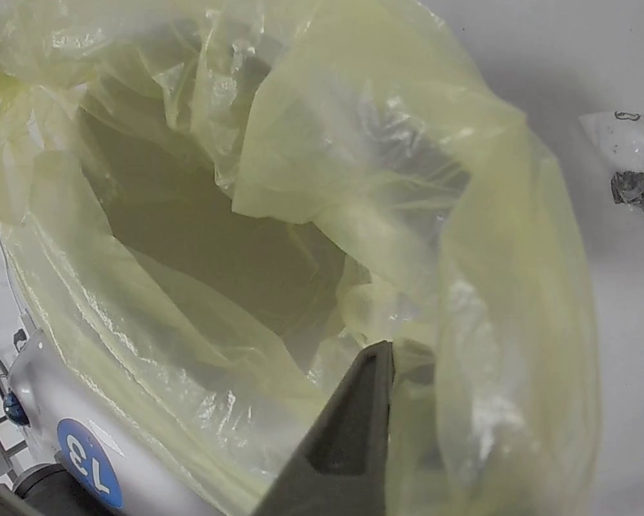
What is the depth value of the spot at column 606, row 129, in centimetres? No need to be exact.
21 cm.
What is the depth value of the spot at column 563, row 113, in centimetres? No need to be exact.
25 cm.
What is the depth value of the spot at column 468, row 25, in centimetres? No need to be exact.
26 cm.
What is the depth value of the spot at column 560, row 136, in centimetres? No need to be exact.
26 cm.
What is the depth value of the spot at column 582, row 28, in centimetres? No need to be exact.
21 cm.
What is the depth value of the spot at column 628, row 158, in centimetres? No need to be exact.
20 cm.
